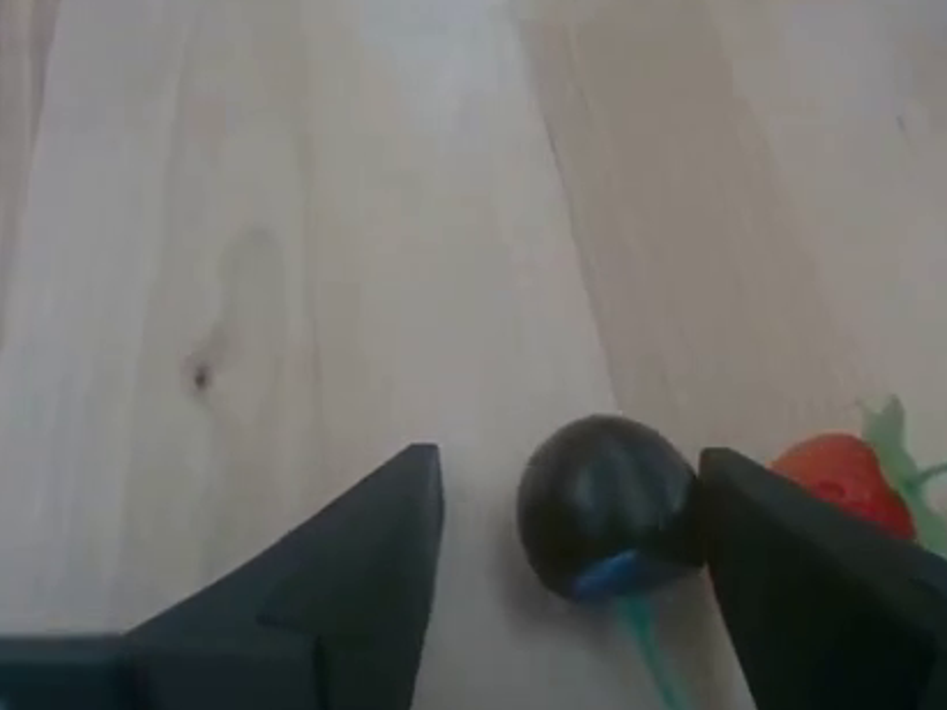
The left-right offset of the dark round berry at (607, 510) with respect to the end effector is 0.1 inches to the right.
